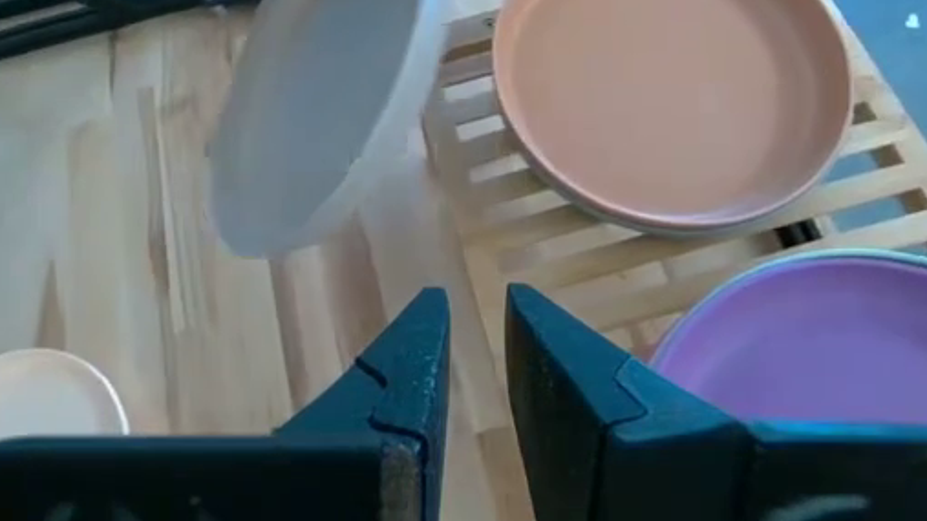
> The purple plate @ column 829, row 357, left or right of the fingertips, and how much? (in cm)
right 16.5
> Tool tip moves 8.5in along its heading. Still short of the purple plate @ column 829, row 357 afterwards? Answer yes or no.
no
